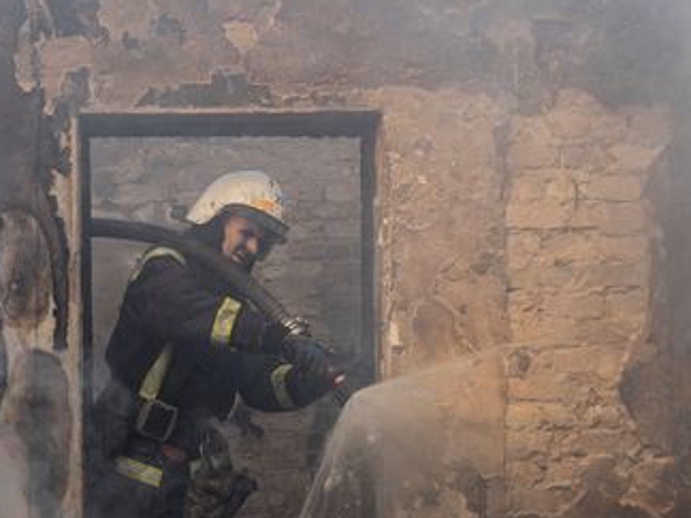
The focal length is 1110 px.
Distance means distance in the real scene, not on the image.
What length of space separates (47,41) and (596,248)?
275cm

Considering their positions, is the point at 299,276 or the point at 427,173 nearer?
the point at 427,173

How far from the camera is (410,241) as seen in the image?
210 inches

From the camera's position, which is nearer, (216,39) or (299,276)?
(216,39)

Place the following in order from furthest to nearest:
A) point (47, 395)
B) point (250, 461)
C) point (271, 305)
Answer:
point (250, 461) > point (271, 305) > point (47, 395)

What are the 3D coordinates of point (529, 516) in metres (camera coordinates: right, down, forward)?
(0.86, 1.21, 5.28)

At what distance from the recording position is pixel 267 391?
20.1 feet

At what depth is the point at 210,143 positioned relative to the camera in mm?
10429

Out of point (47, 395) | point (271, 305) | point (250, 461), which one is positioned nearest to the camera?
point (47, 395)

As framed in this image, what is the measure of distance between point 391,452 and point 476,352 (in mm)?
616

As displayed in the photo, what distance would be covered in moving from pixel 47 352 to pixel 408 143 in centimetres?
195

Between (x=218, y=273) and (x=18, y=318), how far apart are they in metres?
1.29

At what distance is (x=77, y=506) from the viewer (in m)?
5.02

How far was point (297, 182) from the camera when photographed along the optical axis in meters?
10.4

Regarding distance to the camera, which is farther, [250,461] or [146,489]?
[250,461]

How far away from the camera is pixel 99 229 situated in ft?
20.4

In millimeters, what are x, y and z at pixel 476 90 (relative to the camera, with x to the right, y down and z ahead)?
(597, -777, 5462)

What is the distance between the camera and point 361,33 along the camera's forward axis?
214 inches

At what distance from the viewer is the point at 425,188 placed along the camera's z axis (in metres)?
5.38

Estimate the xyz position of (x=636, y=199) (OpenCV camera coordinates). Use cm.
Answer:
(134, -26, 551)

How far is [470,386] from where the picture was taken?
5309mm

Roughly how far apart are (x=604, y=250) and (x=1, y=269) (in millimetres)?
2824

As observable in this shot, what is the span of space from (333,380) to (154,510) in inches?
45.7
